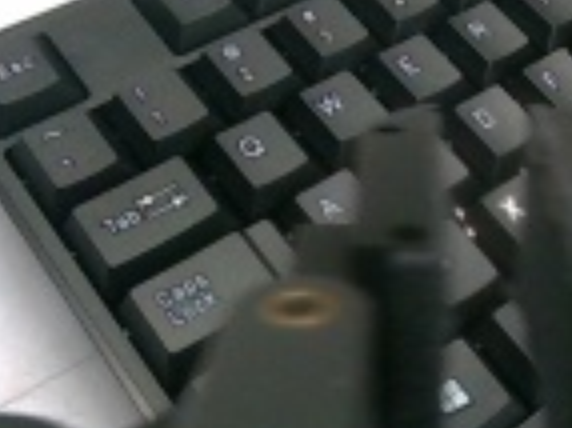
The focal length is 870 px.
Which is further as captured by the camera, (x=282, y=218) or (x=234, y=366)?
(x=282, y=218)

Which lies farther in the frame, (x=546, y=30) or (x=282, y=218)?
(x=546, y=30)

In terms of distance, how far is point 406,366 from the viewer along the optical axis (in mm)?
88

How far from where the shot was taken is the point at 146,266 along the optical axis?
0.503 ft

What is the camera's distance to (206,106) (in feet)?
0.57

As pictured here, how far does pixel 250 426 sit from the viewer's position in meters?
0.07

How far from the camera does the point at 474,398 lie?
0.14 m

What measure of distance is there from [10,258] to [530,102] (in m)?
0.11

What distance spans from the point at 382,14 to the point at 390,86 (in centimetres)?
1.9

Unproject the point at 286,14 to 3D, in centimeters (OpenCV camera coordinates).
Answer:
(0.1, -4.1, 18.3)

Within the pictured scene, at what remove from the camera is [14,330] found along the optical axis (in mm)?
167

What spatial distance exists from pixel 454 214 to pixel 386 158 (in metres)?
0.06

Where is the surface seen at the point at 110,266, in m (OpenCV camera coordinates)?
(-0.028, 0.009, 0.149)

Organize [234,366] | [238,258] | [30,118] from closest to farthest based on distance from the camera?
1. [234,366]
2. [238,258]
3. [30,118]

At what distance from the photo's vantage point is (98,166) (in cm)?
16.2

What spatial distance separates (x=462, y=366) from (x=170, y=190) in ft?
0.20

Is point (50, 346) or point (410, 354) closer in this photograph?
point (410, 354)

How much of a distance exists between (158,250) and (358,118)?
46mm

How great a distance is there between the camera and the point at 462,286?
150 mm

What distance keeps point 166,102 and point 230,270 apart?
0.04 metres

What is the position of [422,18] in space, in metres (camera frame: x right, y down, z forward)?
(0.030, -0.042, 0.185)

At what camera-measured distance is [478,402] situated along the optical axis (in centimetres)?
13.8

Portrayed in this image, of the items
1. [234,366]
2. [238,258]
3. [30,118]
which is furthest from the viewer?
[30,118]
